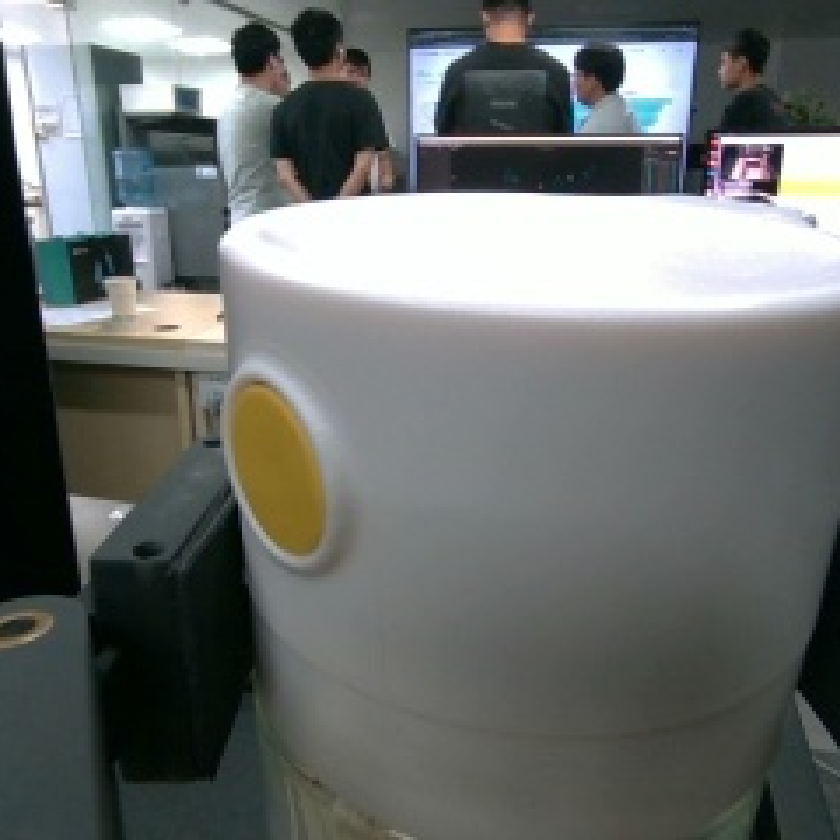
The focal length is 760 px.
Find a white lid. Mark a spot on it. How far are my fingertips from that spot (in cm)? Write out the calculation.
Where the fingertips would meet: at (497, 464), depth ≈ 11.2 cm
White lid: at (554, 456), depth ≈ 5.3 cm
Ahead = object depth − fingertip depth = 5.3 − 11.2 = -5.9 cm
Right of the fingertips ≈ -0.1 cm
Down from the fingertips ≈ -0.4 cm
Straight-line distance = √(ahead² + right² + down²) = √((-5.9)² + (-0.1)² + (-0.4)²) = 5.9 cm
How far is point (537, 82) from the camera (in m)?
2.94
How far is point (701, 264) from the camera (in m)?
0.06
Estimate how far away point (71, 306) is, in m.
1.93
